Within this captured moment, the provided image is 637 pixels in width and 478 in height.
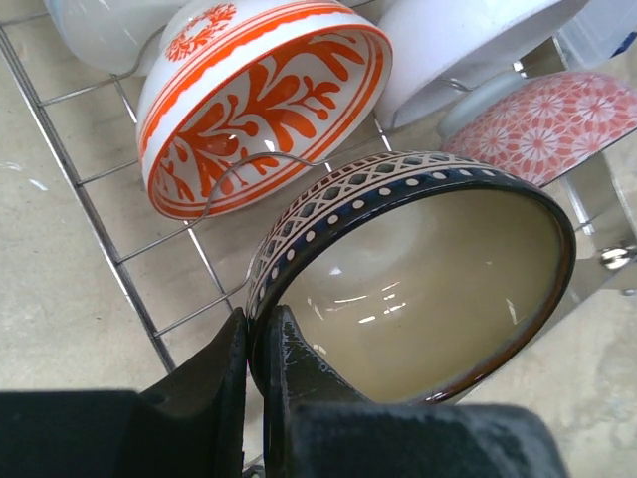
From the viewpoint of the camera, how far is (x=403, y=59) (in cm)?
19.4

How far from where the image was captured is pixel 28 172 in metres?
0.21

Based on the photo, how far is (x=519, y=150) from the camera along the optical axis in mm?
184

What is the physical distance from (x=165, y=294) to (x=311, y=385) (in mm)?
176

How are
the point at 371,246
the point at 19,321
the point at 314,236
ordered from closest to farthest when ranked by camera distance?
the point at 314,236, the point at 371,246, the point at 19,321

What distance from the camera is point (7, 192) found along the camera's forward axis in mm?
209

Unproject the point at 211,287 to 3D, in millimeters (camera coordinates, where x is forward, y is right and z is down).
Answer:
(247, -63, 28)

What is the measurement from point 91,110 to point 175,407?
21.6cm

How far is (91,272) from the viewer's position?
0.22 meters

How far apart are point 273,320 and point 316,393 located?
0.05 m

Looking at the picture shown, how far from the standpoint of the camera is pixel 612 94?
0.605 feet

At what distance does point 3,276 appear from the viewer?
20.5cm

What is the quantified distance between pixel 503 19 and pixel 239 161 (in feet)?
0.42

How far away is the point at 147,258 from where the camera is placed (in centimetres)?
23.4

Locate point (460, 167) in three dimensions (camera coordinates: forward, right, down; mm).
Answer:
(124, 40, -20)

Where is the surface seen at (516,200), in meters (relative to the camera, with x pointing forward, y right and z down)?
(0.140, 0.062, -0.012)

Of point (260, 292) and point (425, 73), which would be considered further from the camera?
point (425, 73)

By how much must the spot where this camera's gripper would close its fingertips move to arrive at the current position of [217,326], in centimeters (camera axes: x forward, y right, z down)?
(9.9, -4.1, 2.4)

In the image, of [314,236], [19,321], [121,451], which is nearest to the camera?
[121,451]

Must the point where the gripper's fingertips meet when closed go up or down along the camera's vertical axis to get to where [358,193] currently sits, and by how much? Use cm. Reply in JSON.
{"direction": "up", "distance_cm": 3.9}

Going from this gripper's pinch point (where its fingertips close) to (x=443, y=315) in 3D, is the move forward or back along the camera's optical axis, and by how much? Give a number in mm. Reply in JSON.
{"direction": "forward", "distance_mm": 32}

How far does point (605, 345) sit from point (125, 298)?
37.9 centimetres

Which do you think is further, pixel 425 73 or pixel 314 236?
pixel 425 73

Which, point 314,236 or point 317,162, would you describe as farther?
point 317,162

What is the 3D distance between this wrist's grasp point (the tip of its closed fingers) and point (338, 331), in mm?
39

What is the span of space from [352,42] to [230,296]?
0.15 metres

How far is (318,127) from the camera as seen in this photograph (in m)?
0.22
